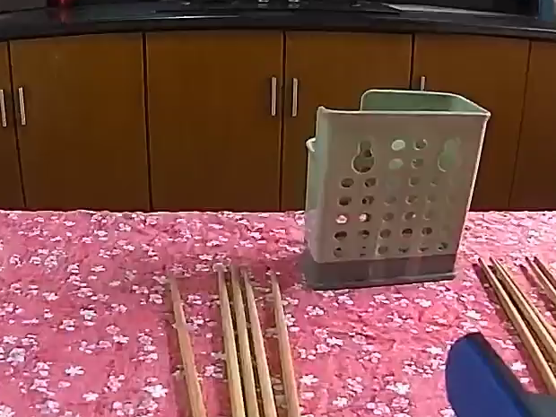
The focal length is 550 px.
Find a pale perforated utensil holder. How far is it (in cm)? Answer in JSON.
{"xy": [394, 165], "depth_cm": 38.7}
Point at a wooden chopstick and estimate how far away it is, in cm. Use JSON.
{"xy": [179, 318], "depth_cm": 37.9}
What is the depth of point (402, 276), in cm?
42.6
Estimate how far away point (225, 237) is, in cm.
50.6
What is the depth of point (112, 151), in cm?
153.6
